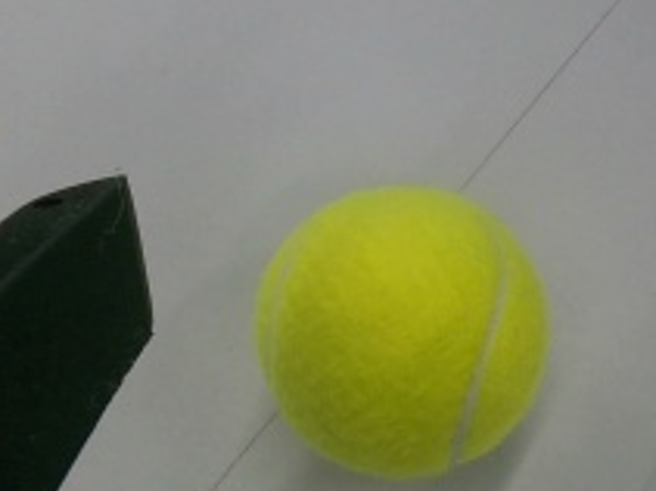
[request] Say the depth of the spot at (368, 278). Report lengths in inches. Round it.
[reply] Around 5 inches.
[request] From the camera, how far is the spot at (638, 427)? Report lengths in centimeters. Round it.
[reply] Around 18 centimeters.
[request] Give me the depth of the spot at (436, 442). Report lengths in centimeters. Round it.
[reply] Around 13 centimeters.
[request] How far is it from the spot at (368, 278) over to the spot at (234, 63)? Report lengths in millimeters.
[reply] Around 124 millimeters.
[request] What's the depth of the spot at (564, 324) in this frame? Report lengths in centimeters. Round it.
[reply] Around 19 centimeters.
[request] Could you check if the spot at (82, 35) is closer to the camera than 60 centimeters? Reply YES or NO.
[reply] YES.
